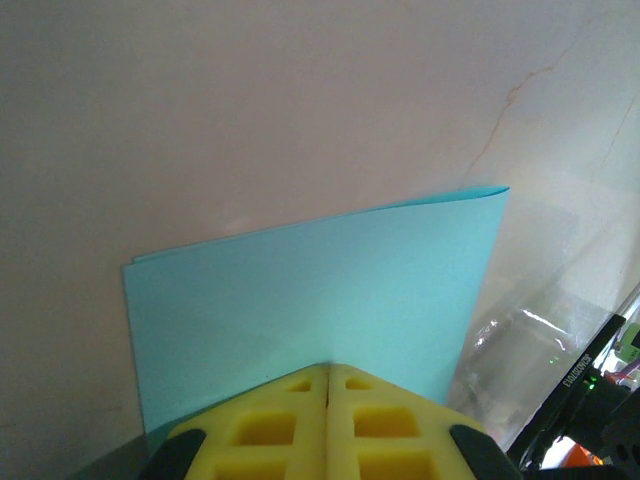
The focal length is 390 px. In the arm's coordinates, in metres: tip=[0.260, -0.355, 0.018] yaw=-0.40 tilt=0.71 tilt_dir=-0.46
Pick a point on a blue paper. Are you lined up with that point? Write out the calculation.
Blue paper: pixel (372, 289)
Going straight down, the gripper lands at: (321, 380)
Gap right in the picture ≈ 0.015 m
Gap up in the picture ≈ 0.021 m
Picture right, in the arm's axes = (cos(yaw), sin(yaw)) = (cos(-0.40), sin(-0.40)) = (0.921, -0.389)
Picture up, in the arm's axes = (-sin(yaw), cos(yaw)) = (0.389, 0.921)
Move = gap right × picture right + gap up × picture up = 0.015 × (0.921, -0.389) + 0.021 × (0.389, 0.921) = (0.022, 0.014) m
Target = tip + move = (0.260, -0.355) + (0.022, 0.014) = (0.282, -0.341) m
Distance to move = √(0.022² + 0.014²) = 0.026 m
Lined up (within 0.02 m)? 0.026 ≥ 0.02, so no
